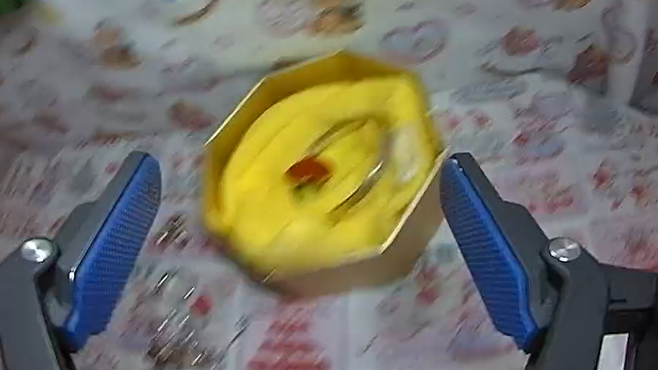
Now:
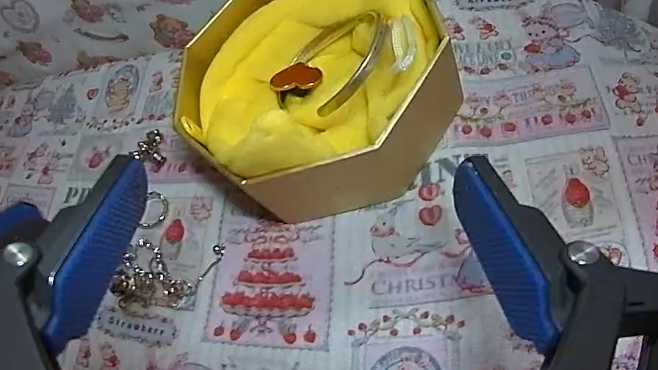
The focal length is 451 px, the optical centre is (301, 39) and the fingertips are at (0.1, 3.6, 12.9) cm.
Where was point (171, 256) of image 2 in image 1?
[200, 326]
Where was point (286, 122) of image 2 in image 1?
[301, 212]
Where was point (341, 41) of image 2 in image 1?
[349, 136]
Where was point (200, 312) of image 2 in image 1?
out of view
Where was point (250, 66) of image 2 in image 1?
[267, 158]
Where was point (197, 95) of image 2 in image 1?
[218, 185]
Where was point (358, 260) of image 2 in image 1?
[366, 333]
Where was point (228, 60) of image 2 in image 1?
[246, 153]
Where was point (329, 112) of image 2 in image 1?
[342, 211]
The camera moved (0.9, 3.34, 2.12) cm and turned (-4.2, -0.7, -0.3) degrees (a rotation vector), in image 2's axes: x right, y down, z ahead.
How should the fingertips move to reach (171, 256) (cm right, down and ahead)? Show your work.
Match in image 1: (200, 326)
Lens distortion: too large to triangulate
Depth ≈ 18.1 cm
Right of the camera ≈ -5.9 cm
Down from the camera ≈ 9.8 cm
Offset = (right, down, depth) - fingertips = (-5.9, 9.8, 18.1) - (0.1, 3.6, 12.9) = (-6.0, 6.2, 5.2) cm
Would the fingertips close on that exact spot? no
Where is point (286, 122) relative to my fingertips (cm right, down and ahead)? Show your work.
Match in image 1: (301, 212)
Lens distortion: too large to triangulate
Depth ≈ 14.0 cm
Right of the camera = (x - centre x) * depth / focal length = (286 - 301) * 14.0 / 451 = -0.5 cm
Down from the camera = (y - centre y) * depth / focal length = (122 - 39) * 14.0 / 451 = 2.6 cm
Offset = (right, down, depth) - fingertips = (-0.5, 2.6, 14.0) - (0.1, 3.6, 12.9) = (-0.6, -1.0, 1.1) cm
Would the fingertips close on that exact spot? maybe
